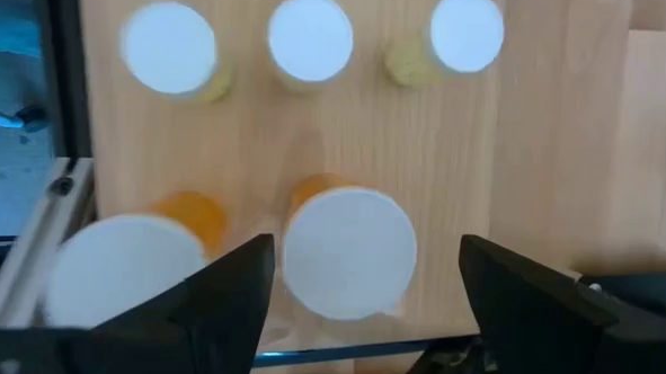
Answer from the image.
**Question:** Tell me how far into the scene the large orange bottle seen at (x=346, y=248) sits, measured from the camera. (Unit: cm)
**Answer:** 12cm

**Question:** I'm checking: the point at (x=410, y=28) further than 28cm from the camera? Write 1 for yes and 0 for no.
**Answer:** 0

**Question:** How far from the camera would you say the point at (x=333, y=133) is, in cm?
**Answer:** 18cm

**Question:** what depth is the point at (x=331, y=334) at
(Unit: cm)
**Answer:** 20cm

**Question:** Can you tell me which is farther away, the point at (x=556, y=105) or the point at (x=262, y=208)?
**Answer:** The point at (x=556, y=105)

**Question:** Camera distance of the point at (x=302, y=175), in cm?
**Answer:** 18cm

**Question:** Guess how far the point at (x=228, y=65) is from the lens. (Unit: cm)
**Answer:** 16cm

